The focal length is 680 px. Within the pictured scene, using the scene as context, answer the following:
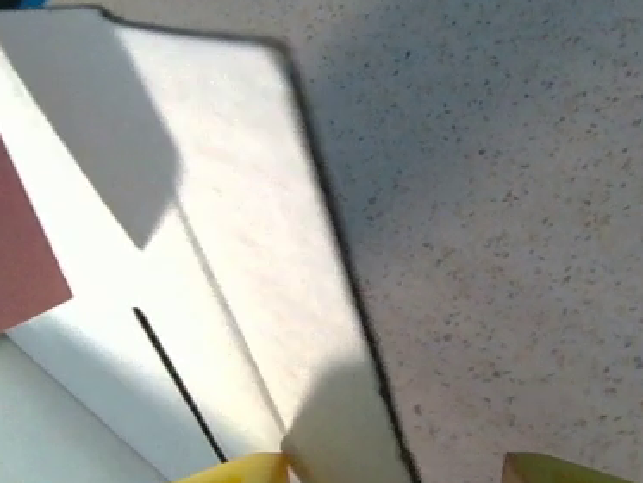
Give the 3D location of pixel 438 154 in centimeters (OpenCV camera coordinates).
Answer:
(5.9, -4.3, 33.4)

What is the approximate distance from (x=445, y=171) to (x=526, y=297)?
0.078m

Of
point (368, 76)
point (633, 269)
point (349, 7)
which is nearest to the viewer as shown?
point (633, 269)

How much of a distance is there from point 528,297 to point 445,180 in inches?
2.93

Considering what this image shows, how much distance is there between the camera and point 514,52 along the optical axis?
0.324 metres

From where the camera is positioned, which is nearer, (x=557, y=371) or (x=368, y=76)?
(x=557, y=371)

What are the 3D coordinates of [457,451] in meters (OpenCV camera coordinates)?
(0.058, 0.089, 0.284)

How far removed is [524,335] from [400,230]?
8.5 centimetres

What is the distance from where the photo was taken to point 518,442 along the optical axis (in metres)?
0.269

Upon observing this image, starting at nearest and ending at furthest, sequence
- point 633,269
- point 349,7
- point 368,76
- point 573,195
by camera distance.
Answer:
point 633,269, point 573,195, point 368,76, point 349,7

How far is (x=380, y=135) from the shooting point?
36.0cm

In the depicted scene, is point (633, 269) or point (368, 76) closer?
point (633, 269)

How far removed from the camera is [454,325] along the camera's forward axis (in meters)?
0.302

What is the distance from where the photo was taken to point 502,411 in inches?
10.91

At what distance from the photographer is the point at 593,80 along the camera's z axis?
29.4 cm

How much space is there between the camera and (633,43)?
0.943ft

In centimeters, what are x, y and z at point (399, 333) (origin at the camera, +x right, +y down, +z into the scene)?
(3.7, 4.4, 31.8)

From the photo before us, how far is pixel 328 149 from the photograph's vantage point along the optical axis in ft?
1.245

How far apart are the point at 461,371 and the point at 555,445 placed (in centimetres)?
5.2

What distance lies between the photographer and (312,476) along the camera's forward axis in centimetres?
8.8

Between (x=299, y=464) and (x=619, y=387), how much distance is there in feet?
0.663

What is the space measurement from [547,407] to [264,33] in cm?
29.8
